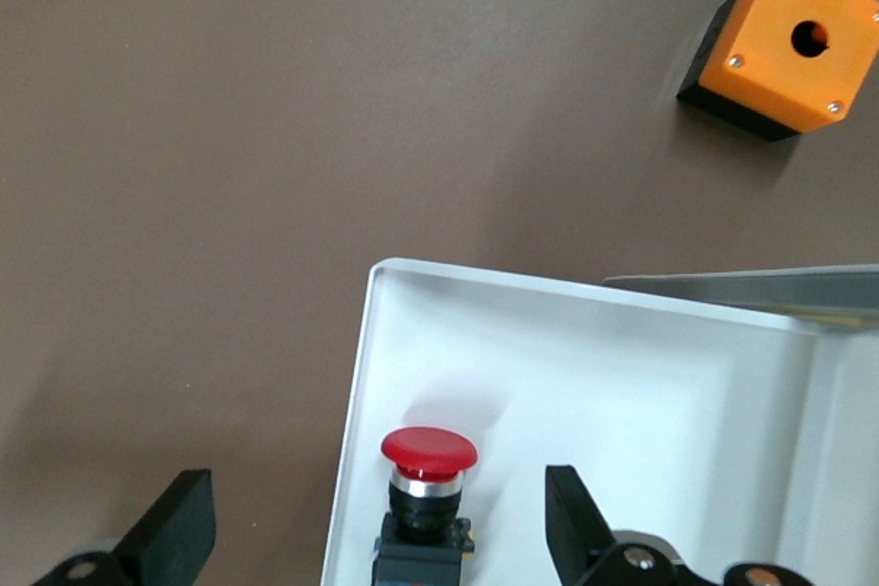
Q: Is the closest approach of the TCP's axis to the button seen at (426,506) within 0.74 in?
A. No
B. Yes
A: A
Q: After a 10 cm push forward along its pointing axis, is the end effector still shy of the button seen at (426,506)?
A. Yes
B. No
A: B
